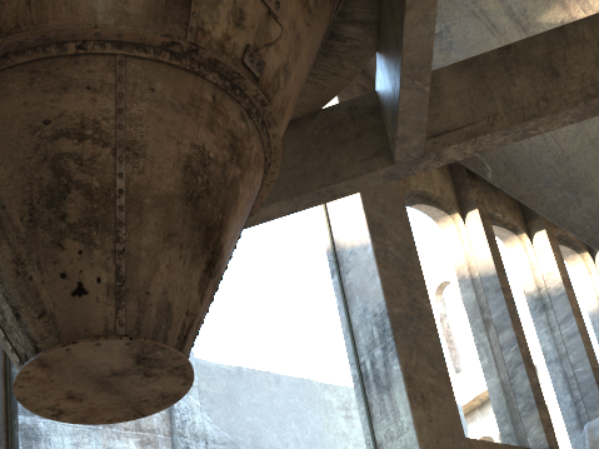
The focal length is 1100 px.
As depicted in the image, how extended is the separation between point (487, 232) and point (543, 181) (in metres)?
0.72

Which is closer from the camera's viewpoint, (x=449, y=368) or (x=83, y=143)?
(x=83, y=143)

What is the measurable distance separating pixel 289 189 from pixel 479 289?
4.17 metres

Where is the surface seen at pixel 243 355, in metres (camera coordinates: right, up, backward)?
(-1.40, -3.27, -27.27)

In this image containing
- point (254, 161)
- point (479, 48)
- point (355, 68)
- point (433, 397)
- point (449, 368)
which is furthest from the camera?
point (449, 368)

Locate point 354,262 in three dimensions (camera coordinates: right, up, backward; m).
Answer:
(0.51, -0.36, -10.45)

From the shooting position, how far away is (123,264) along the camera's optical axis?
4.73 meters

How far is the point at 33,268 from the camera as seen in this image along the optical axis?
472cm

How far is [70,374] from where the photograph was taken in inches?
188

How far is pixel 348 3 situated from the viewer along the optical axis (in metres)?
7.00

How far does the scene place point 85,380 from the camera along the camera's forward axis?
4.85 m

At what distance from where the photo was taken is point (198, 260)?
5.02 m

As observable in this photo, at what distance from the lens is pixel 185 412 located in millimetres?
51765

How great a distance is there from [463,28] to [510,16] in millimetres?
495

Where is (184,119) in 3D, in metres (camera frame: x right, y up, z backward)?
(-0.52, 0.47, -5.01)

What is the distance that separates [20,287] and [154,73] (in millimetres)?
1125

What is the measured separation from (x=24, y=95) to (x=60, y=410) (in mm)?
1465

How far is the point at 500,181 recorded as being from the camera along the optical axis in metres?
11.4

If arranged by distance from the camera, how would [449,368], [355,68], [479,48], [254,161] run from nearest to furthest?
[254,161] → [355,68] → [479,48] → [449,368]

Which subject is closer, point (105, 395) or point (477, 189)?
point (105, 395)

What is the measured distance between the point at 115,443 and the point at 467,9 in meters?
40.8

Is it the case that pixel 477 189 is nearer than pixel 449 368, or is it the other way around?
pixel 477 189

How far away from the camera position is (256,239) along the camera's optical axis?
2871 cm
